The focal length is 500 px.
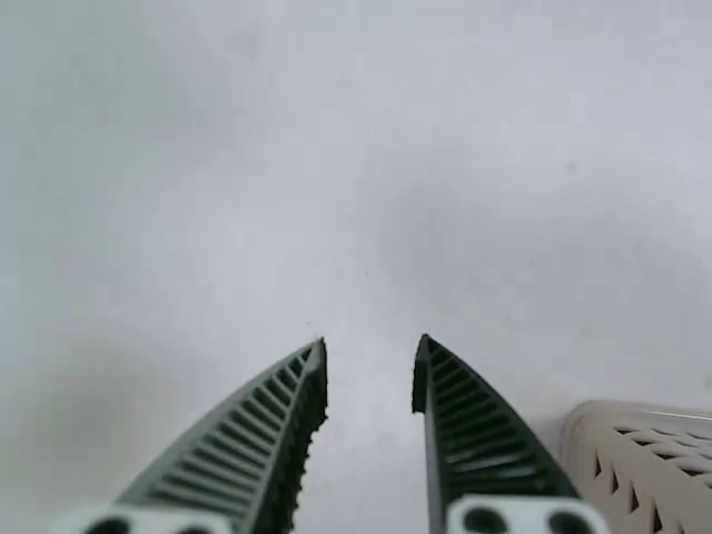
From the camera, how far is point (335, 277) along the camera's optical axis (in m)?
0.260

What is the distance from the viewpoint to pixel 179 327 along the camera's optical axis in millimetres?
260

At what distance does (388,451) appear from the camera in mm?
258

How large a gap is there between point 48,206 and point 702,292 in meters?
0.339

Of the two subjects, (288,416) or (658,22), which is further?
(658,22)

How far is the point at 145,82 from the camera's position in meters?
0.263

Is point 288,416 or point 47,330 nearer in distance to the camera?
point 288,416

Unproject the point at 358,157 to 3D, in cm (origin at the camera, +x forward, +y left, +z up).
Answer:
(26.2, -0.2, 5.8)

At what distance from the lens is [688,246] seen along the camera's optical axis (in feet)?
0.848

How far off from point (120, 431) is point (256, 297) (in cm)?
9.7

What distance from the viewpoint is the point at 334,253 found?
10.25 inches

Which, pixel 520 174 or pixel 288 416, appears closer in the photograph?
pixel 288 416

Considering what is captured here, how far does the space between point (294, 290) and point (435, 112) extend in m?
0.118

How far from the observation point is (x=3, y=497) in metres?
0.257

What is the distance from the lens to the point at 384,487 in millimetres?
257

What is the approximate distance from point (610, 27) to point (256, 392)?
0.265 meters

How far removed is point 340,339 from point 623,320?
0.145m

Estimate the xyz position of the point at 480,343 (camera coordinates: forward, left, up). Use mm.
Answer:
(259, -64, -38)

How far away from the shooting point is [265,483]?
8.5 centimetres

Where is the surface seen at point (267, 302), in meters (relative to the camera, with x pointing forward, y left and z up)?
(0.260, 0.046, -0.017)

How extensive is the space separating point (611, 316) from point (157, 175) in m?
0.245
